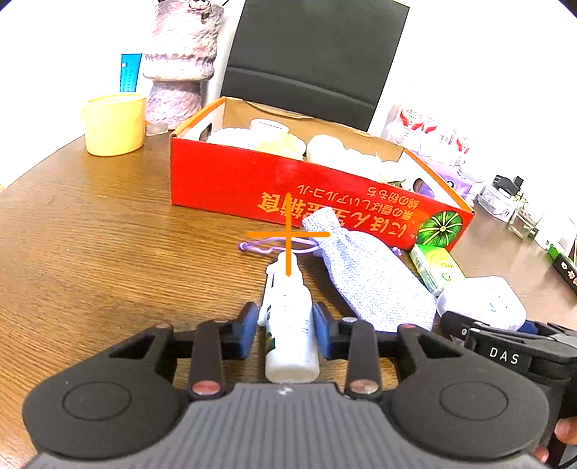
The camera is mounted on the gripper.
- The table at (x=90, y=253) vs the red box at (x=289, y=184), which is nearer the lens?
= table
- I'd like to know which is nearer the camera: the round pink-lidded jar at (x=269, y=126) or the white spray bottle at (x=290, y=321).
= white spray bottle
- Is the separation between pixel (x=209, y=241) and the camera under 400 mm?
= yes
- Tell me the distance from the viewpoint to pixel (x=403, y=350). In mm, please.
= 82
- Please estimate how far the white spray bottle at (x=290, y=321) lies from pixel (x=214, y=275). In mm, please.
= 79
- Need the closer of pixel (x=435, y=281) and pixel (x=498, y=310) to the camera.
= pixel (x=498, y=310)
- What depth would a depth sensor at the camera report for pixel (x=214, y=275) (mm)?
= 189
